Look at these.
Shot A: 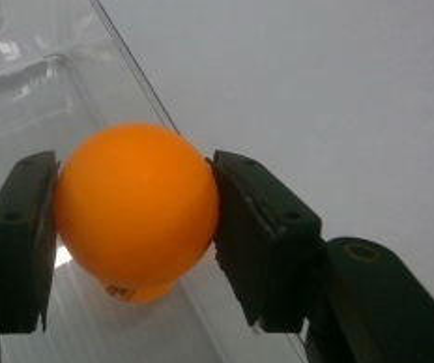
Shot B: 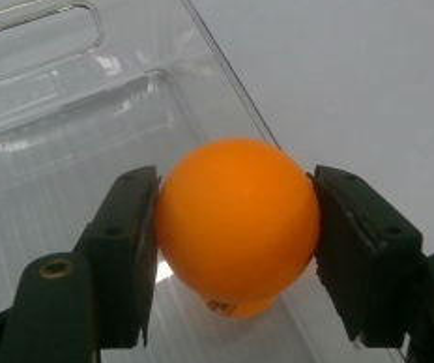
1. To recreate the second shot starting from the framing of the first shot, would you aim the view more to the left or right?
Left
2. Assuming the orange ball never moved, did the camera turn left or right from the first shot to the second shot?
Left
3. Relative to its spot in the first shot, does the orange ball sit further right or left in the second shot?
Right
